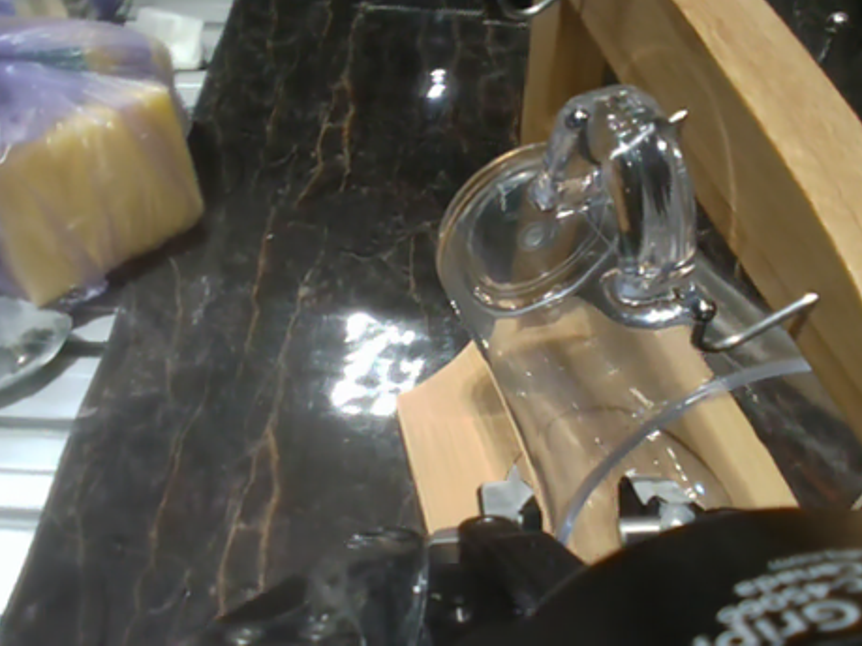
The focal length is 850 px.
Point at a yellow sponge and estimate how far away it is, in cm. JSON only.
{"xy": [25, 156], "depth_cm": 36.4}
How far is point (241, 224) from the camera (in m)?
0.470
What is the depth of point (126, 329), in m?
0.422
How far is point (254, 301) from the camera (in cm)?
43.4
